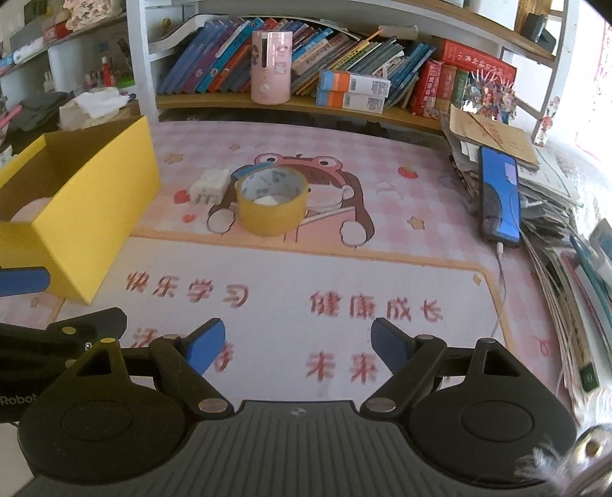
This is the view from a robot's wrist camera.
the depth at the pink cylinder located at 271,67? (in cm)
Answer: 47.5
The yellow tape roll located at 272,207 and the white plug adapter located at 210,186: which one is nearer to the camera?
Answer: yellow tape roll
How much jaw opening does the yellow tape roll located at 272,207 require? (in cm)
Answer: 8.4
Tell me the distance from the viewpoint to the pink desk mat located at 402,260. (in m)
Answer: 0.316
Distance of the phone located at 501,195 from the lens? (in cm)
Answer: 34.2
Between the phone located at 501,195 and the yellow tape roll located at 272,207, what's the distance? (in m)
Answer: 0.338
